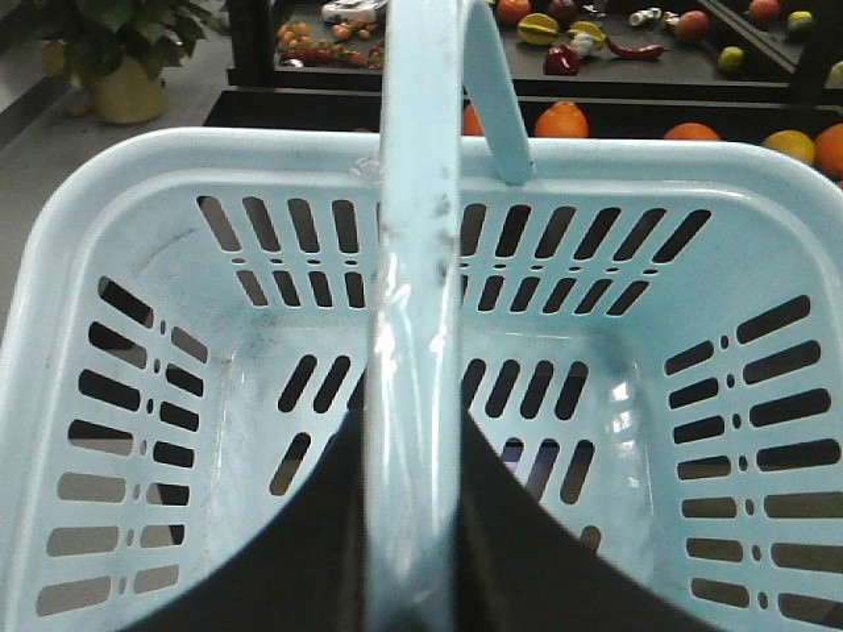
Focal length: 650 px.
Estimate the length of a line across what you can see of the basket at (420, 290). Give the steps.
Real size ~ 8.0 cm
Opposite edges: (420, 78), (421, 586)
Size in pixels = sqrt((421 - 420)**2 + (586 - 78)**2) = 508 px
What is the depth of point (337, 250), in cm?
27.9
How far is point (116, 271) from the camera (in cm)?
23.4
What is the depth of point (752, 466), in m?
0.247
